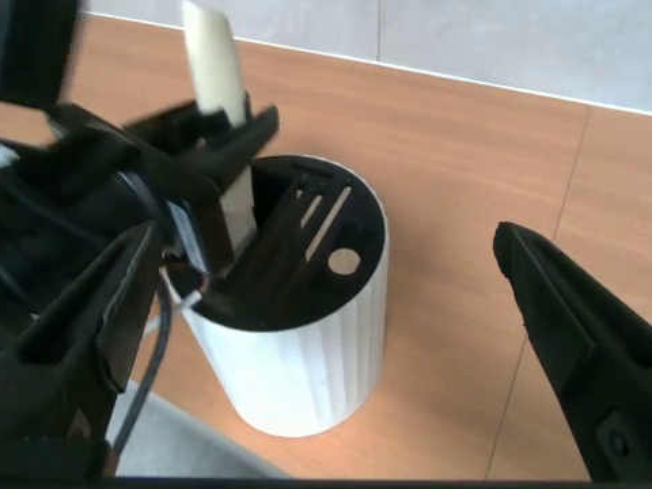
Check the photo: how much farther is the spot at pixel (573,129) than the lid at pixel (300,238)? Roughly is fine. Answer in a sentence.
The difference in camera distance, the spot at pixel (573,129) minus the lid at pixel (300,238), is 0.32 m.
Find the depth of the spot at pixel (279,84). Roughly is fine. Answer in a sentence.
The distance between the lens and the spot at pixel (279,84) is 0.75 m.
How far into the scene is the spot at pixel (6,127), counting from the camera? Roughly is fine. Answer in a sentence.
From where the picture was taken, the spot at pixel (6,127) is about 0.76 m away.
